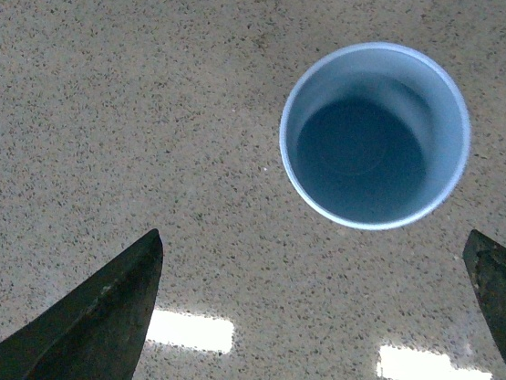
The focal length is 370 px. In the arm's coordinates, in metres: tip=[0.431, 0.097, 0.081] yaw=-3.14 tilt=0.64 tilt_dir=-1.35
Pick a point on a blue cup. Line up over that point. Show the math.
Blue cup: at (376, 126)
Going straight down, the gripper lands at: (319, 219)
Offset right in the image ≈ 0.038 m
Offset up in the image ≈ 0.065 m
Image right, in the arm's axes = (cos(yaw), sin(yaw)) = (cos(-3.14), sin(-3.14)) = (-1.000, -0.002)
Image up, in the arm's axes = (-sin(yaw), cos(yaw)) = (0.002, -1.000)
Move = offset right · image right + offset up · image up = 0.038 · (-1.000, -0.002) + 0.065 · (0.002, -1.000) = (-0.038, -0.065) m
Goal = tip + move = (0.431, 0.097) + (-0.038, -0.065) = (0.393, 0.032) m
Length of the move = √((-0.038)² + (-0.065)²) = 0.075 m
Lined up before the move (within 0.02 m)? 0.075 ≥ 0.02, so no
